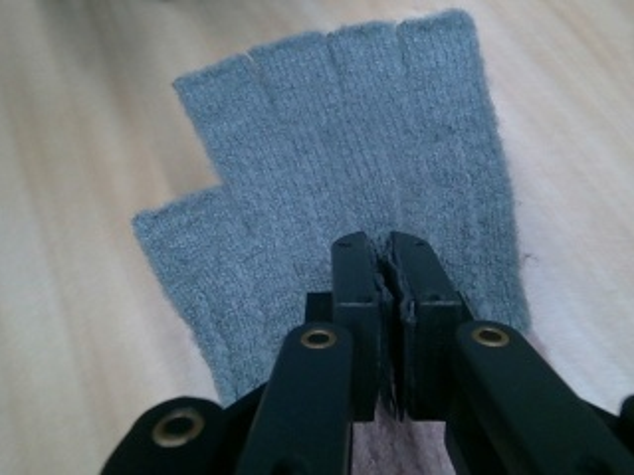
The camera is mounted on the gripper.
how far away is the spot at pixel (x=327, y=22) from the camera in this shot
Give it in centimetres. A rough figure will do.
20 centimetres
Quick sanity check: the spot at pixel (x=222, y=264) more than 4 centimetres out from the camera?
Yep
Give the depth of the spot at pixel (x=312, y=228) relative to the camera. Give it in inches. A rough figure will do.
4 inches
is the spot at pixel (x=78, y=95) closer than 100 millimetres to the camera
Nope
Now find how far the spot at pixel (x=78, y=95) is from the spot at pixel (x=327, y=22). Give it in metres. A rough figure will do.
0.12 metres
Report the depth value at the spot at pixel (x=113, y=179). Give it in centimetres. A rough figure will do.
19 centimetres
